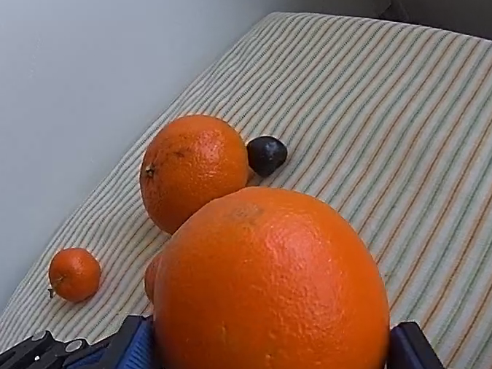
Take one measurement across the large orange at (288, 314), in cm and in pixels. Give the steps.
Physical span ≈ 5.9 cm
Endpoints: (154, 301), (387, 325)
Span in the image = √((387 − 154)² + (325 − 301)²) = 234 px
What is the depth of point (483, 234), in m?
0.188
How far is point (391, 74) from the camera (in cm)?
27.8
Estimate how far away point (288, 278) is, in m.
0.098
